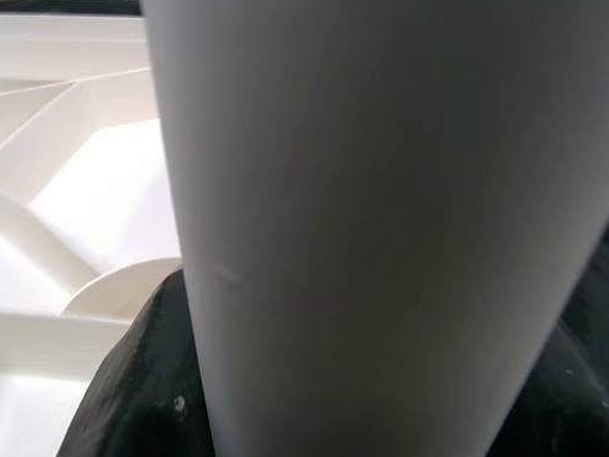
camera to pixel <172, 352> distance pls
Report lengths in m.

0.061

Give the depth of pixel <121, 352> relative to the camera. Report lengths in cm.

6.2

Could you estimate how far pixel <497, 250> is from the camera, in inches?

2.1

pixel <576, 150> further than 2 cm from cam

yes

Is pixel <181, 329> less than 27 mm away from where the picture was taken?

no

